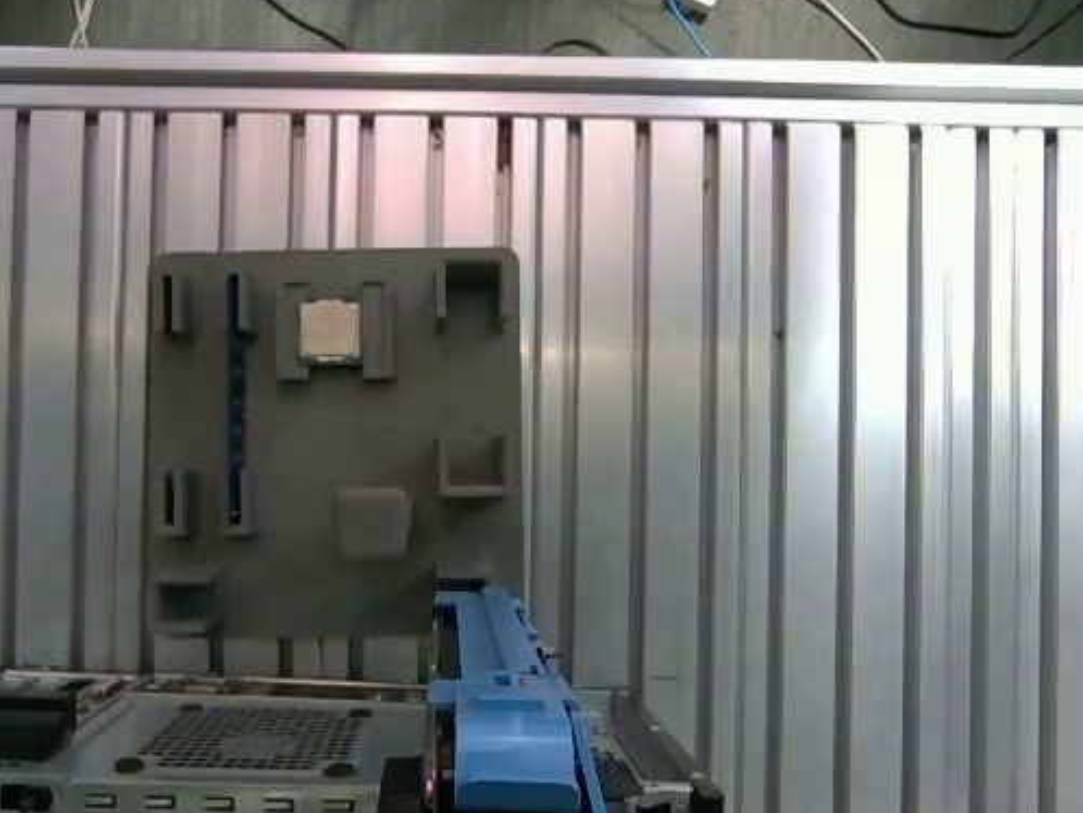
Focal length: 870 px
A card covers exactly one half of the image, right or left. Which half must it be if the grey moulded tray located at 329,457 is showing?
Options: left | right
right

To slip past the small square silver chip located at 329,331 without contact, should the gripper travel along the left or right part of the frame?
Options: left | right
right

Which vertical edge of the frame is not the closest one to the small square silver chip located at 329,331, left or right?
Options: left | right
right

